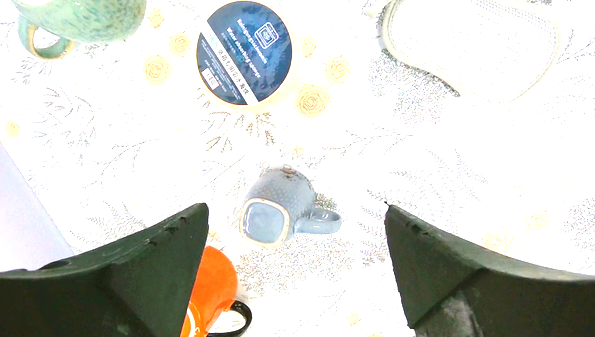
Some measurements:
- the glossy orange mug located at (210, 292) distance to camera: 0.312 m
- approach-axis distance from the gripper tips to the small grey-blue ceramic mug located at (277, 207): 0.056 m
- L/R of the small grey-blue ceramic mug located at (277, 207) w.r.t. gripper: left
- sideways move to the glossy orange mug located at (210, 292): 0.089 m to the left
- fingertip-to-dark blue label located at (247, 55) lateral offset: 0.047 m to the left
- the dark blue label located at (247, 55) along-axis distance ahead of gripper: 0.184 m
